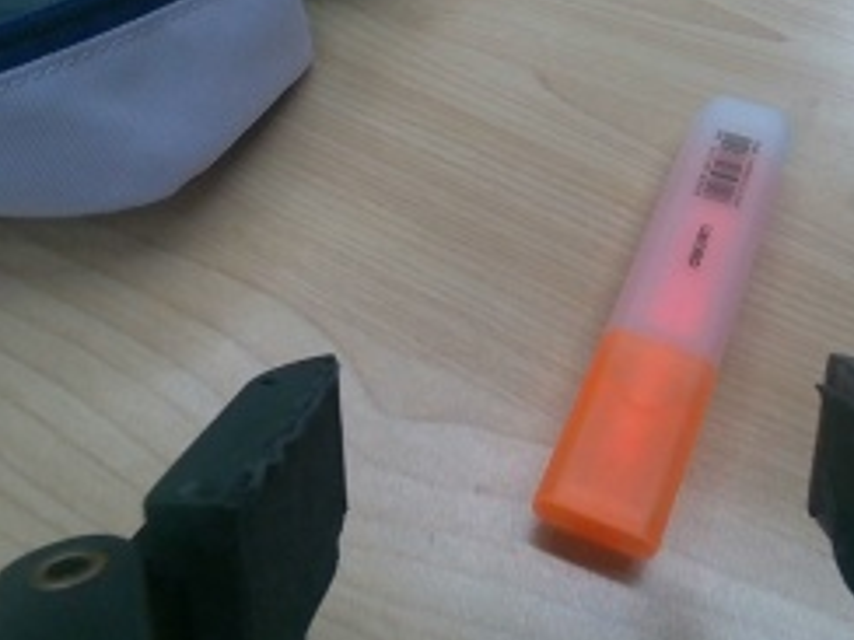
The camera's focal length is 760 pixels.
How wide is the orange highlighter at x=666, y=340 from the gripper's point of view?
Roughly 22 mm.
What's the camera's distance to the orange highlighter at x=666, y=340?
Roughly 151 mm.
